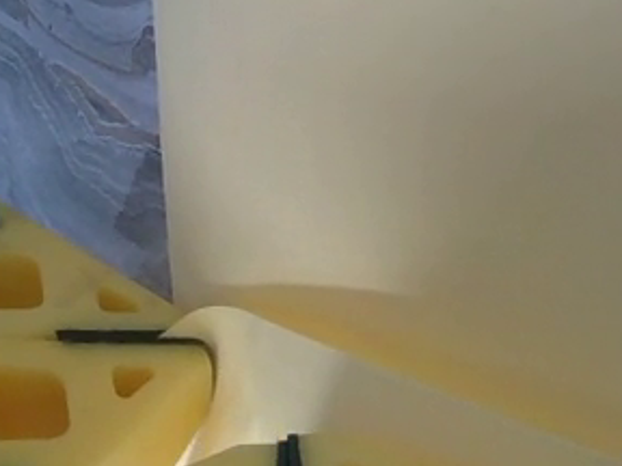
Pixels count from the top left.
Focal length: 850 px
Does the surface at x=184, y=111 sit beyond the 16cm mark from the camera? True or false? False.
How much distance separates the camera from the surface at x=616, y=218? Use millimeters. Maybe 79mm.
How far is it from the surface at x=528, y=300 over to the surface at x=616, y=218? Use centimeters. I'd say 1.4cm.
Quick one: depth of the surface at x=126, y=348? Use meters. Looks like 0.116m.
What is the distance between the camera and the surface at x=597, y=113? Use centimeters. 7.7cm.
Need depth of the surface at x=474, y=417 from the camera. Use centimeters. Approximately 9.2cm.
